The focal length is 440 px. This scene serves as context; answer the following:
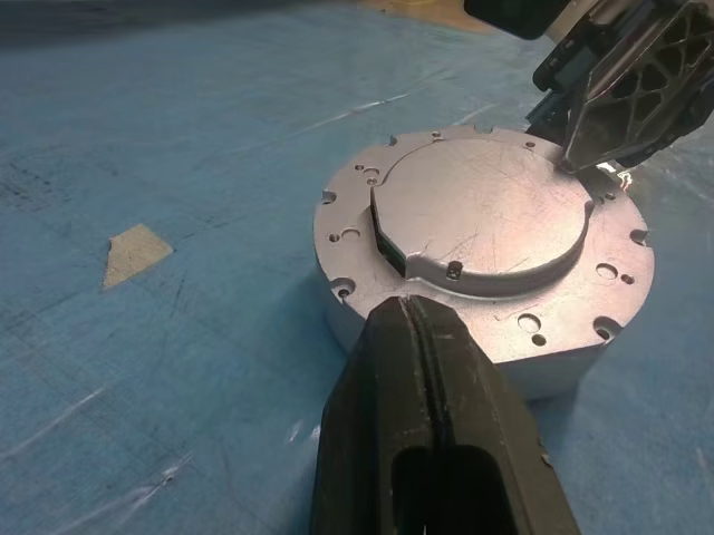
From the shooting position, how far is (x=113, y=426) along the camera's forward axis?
11.4 centimetres

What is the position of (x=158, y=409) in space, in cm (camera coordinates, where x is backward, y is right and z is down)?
(-11.8, -5.4, 3.7)

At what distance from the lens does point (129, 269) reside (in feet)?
0.529

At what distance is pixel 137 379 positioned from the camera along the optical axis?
12.5cm

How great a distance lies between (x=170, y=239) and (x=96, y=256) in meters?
0.027

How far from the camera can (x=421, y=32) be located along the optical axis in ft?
1.814

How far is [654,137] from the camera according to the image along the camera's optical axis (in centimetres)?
12.6

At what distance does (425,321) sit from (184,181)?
0.551ft

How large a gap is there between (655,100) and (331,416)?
0.126 meters

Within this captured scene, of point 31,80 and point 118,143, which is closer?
point 118,143

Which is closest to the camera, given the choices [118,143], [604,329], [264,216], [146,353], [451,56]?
[604,329]

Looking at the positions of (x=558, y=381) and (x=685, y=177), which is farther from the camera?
(x=685, y=177)

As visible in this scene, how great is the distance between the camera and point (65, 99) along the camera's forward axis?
0.281 metres

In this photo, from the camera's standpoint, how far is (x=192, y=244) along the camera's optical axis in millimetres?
174

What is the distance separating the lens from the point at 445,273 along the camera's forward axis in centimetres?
11.1

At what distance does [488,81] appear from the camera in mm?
402

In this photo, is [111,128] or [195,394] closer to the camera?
[195,394]

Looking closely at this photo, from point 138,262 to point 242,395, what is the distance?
0.075 meters

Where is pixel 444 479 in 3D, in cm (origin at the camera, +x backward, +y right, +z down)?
(-6.0, 1.2, 2.8)

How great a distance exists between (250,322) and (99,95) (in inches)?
9.55

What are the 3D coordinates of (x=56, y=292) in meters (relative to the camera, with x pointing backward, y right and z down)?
(-0.149, -0.103, 0.006)

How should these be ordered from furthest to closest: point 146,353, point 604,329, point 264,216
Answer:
point 264,216 → point 146,353 → point 604,329

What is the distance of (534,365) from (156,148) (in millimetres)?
219
